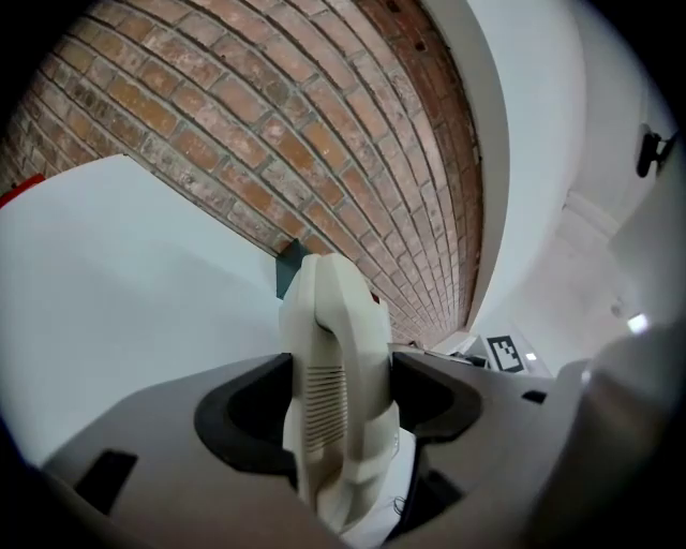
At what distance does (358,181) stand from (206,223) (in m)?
0.349

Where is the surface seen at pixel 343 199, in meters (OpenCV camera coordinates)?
(0.001, -0.185, 0.376)

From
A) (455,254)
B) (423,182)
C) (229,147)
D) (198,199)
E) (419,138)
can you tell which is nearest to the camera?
(229,147)

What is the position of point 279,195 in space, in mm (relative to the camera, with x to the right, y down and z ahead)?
(-140, -174, 320)

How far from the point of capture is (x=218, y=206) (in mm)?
282

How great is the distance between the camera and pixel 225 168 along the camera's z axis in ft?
0.800

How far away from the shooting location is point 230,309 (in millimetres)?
215

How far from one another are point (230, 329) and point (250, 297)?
7.6 cm

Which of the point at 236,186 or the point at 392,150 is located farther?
the point at 392,150

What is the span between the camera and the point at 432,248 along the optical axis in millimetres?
620

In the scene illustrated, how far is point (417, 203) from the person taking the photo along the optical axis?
451mm

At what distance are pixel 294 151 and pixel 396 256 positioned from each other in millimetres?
459

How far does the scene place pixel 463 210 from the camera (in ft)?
1.751

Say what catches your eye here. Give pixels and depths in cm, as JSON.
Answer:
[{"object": "ribbed handset", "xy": [332, 391], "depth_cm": 8.1}]

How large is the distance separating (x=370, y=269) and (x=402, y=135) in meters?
0.417

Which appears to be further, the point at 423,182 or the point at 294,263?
the point at 423,182

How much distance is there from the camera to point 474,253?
2.562ft

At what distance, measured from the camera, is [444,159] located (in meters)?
0.373
